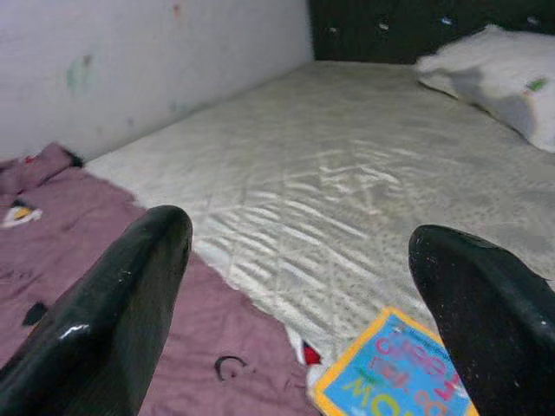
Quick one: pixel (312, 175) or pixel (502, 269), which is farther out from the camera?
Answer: pixel (312, 175)
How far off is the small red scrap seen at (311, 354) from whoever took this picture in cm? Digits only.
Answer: 46.8
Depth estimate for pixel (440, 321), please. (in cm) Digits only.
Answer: 8.9
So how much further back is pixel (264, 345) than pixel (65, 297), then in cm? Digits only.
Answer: 40.7
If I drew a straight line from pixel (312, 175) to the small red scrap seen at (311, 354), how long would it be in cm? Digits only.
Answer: 49.7
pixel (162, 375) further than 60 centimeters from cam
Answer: no
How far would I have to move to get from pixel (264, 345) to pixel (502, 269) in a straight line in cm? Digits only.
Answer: 44.1
